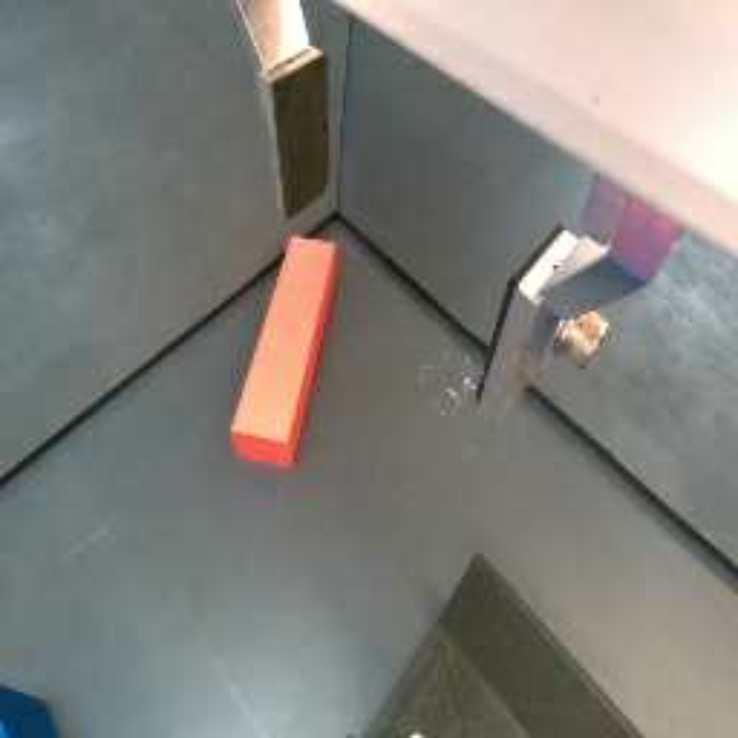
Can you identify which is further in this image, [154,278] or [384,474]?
[154,278]

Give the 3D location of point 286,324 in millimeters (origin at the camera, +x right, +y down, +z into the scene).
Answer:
(-55, -27, 340)

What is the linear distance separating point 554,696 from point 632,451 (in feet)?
0.461

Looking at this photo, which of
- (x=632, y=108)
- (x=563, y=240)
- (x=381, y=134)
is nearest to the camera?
(x=632, y=108)

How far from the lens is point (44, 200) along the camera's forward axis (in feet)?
1.005

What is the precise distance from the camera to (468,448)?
322mm

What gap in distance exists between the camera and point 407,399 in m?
0.341

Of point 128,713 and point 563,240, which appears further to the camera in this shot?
point 128,713

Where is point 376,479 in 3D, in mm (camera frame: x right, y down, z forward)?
(11, 55, 310)

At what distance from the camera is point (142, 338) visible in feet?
1.122

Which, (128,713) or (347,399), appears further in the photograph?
(347,399)

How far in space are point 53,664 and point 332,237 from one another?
315 mm

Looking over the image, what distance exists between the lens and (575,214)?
0.324m

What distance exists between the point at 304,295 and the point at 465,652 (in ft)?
0.718

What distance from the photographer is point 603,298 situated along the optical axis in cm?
9.8

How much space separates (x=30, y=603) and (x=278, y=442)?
0.537 feet

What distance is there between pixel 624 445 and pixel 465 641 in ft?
0.497

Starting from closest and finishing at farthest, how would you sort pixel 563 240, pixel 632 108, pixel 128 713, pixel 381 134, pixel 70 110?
pixel 632 108, pixel 563 240, pixel 128 713, pixel 70 110, pixel 381 134

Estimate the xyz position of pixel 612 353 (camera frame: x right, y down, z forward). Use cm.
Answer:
(17.4, -1.0, 30.9)

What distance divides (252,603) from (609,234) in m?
0.248

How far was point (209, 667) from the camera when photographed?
0.836 feet

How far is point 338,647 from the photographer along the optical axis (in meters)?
0.261

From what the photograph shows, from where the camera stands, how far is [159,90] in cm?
34.1
